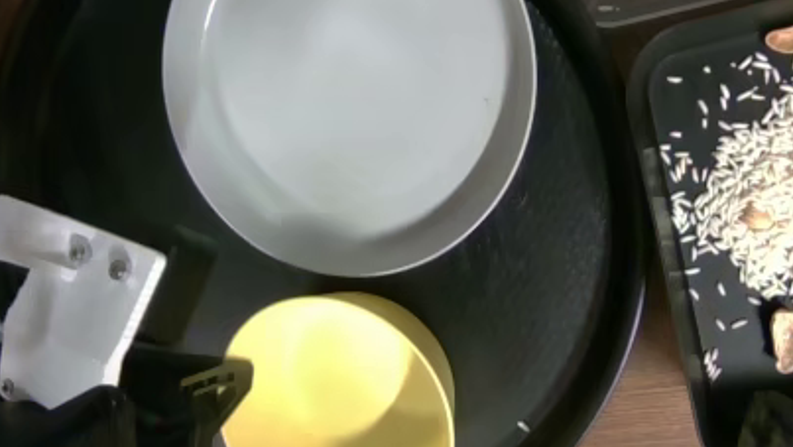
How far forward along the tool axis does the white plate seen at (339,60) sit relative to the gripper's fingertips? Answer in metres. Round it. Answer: 0.24 metres
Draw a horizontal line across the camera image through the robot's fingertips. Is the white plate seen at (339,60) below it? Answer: no
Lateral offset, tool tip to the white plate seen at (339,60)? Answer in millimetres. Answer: 48 millimetres left
